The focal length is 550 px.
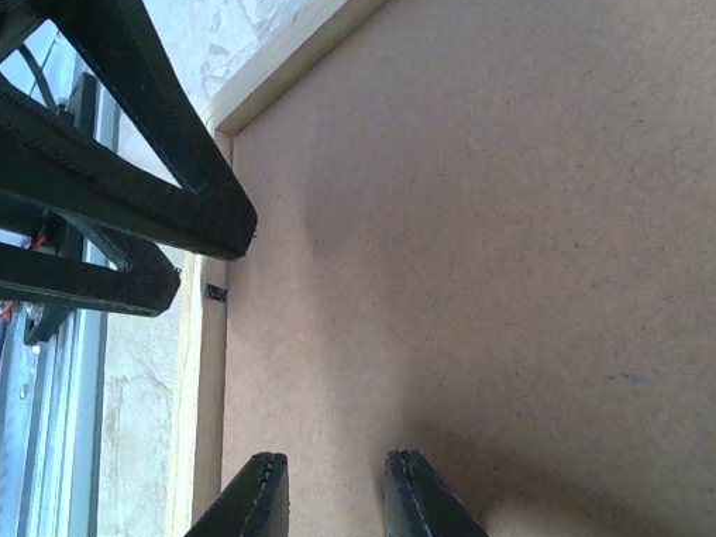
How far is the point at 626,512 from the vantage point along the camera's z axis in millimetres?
76

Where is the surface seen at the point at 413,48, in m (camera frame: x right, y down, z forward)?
(0.013, -0.053, 0.136)

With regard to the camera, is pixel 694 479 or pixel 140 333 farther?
pixel 140 333

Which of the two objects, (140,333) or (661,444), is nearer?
(661,444)

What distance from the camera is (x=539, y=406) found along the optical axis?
0.089m

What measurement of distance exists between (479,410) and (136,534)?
0.478 feet

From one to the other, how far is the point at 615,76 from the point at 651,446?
2.36 inches

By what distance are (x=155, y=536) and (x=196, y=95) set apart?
0.176m

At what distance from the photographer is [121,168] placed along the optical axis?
0.102m

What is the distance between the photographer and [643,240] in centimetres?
8.5

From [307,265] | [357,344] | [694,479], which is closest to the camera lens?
[694,479]

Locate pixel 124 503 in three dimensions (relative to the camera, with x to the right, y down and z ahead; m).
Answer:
(-0.086, 0.086, 0.194)

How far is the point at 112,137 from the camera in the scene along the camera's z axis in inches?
13.15

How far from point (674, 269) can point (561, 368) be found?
2.2 cm

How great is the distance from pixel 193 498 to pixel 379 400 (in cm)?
6.6

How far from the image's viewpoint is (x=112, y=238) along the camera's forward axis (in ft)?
0.478

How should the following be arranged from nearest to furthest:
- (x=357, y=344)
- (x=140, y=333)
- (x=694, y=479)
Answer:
(x=694, y=479)
(x=357, y=344)
(x=140, y=333)

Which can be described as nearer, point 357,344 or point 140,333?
point 357,344

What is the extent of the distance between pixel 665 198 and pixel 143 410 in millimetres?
183

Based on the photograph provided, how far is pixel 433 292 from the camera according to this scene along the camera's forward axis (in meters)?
0.112

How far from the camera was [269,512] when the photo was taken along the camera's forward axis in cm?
7.6

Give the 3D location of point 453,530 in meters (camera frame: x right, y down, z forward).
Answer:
(0.011, 0.031, 0.065)

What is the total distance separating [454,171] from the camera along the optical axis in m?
0.116
